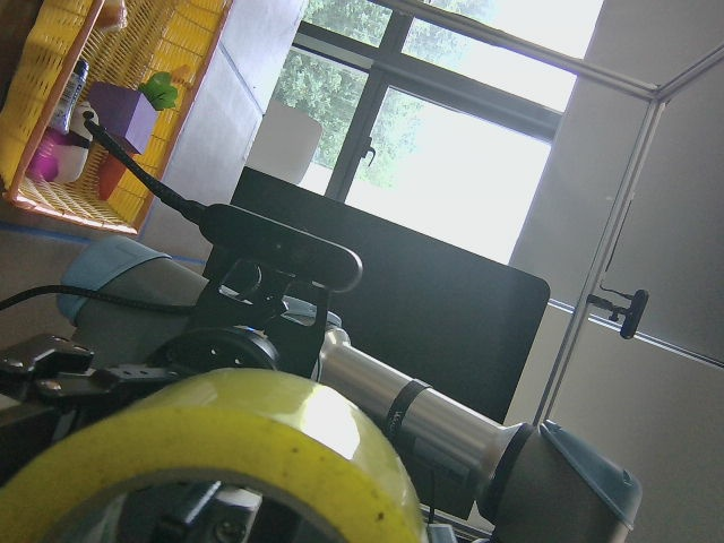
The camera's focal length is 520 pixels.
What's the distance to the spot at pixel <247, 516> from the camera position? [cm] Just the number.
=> 13.0
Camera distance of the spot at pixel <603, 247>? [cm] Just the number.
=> 123.9
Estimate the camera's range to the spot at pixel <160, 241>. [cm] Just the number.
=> 100.5
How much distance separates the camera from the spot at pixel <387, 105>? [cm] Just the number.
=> 265.8
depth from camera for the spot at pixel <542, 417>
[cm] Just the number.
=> 120.5
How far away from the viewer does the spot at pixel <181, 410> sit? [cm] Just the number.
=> 10.7
